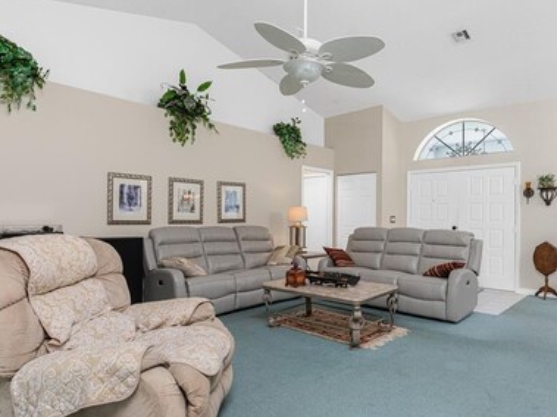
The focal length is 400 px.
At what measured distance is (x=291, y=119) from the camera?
6.88 meters

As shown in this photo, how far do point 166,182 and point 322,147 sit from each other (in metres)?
3.11

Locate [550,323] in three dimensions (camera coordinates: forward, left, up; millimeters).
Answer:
(3891, -2899, -1226)

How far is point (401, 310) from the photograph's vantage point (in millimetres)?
4309

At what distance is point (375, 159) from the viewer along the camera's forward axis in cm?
669

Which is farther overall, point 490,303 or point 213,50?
point 213,50

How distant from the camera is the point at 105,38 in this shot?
15.7 feet

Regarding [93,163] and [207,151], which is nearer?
[93,163]

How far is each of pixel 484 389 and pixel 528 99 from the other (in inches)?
185

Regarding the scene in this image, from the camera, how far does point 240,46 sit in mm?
5783

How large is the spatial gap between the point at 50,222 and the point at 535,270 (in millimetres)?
6178

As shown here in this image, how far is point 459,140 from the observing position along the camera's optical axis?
6.35 metres

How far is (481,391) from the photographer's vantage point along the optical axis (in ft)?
7.88

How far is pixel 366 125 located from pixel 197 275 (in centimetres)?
399

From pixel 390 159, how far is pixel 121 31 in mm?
4350

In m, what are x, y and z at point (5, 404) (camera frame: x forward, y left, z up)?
(1.78, 1.11, -0.81)

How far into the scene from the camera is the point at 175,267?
15.0ft

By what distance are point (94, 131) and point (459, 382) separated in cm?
433

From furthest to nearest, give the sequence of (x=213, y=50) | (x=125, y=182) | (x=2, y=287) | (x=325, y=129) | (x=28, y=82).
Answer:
(x=325, y=129) > (x=213, y=50) > (x=125, y=182) > (x=28, y=82) > (x=2, y=287)

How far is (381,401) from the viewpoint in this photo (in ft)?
7.65

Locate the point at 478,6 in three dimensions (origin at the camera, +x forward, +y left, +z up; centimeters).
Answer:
(397, -212, 212)

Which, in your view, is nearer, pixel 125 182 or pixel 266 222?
pixel 125 182

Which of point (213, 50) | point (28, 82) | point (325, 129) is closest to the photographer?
point (28, 82)
